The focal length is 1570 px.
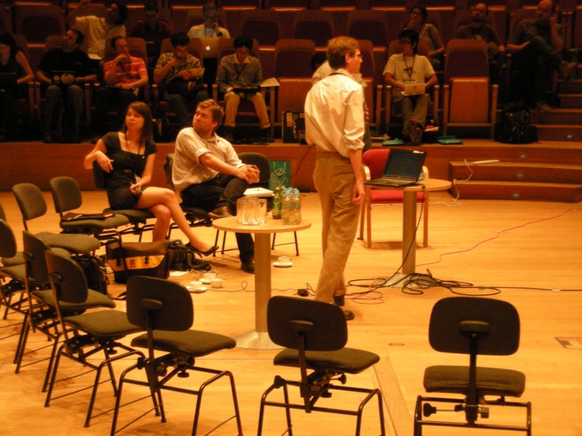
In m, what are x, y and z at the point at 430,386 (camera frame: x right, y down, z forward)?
(0.51, 0.61, 5.69)

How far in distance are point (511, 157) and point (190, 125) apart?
3.66 m

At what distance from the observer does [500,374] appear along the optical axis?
5.82m

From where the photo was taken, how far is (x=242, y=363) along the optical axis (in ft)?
26.6

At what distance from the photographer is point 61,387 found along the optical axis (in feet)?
24.9

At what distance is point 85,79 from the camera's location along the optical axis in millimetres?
18347

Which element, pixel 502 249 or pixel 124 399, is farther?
pixel 502 249

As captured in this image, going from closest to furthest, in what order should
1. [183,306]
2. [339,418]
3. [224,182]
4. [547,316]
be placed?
[183,306], [339,418], [547,316], [224,182]

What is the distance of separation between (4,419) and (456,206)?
999 cm

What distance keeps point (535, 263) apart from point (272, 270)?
2.02m

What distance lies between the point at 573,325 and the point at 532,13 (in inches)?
486

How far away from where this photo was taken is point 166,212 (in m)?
11.4

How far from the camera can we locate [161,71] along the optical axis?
1819cm

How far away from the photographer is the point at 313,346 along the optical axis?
5.63 m

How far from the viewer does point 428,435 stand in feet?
21.6

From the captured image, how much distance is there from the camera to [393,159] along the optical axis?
10778 millimetres

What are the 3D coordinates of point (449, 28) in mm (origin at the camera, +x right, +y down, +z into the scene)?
(2174, -2602, 21556)

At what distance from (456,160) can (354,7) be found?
203 inches

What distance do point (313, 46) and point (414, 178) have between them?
29.5 ft

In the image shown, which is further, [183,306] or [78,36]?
[78,36]

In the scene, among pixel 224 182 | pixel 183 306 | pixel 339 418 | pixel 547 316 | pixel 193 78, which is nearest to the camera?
pixel 183 306

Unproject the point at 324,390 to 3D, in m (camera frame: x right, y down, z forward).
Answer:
(0.13, 0.65, 5.90)

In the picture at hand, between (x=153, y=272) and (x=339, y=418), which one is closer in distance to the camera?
(x=339, y=418)
